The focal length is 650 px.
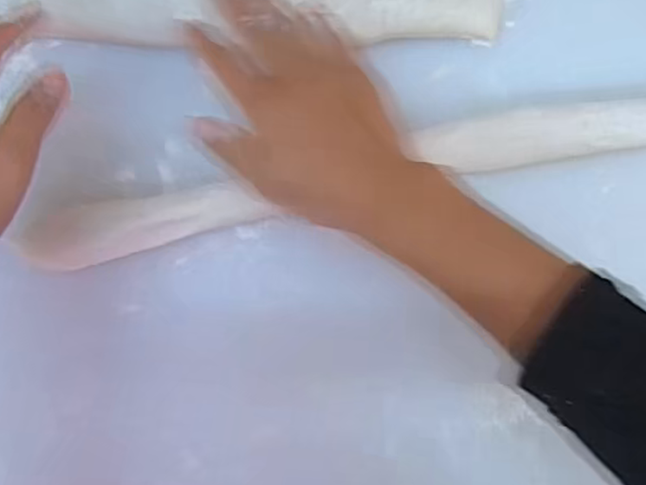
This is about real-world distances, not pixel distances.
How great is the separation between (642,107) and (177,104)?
299 millimetres

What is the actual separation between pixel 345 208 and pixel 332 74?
0.07 meters

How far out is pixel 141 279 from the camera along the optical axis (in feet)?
1.42

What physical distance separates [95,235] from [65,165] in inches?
2.38

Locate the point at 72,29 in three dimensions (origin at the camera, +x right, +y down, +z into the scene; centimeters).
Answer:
(-16.7, -14.3, 44.5)

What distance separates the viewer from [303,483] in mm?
439

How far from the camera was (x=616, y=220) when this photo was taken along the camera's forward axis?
39.3 cm

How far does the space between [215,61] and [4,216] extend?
126 mm

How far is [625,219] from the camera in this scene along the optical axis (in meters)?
0.39

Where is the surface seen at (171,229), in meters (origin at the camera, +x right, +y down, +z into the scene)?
(-0.094, -0.009, 0.424)

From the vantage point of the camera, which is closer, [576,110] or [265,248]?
[576,110]

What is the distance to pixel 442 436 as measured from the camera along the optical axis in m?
0.41

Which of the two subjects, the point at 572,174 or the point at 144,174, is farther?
the point at 144,174

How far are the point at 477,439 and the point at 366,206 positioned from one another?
0.17m

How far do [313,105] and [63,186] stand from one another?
0.20 meters

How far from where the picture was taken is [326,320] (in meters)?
0.43

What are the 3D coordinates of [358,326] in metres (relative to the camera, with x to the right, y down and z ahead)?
(0.024, 0.054, 0.427)

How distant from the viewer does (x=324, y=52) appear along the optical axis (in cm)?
32.5

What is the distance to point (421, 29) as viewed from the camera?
40.5 cm

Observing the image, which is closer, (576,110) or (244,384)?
(576,110)

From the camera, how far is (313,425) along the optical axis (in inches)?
17.23
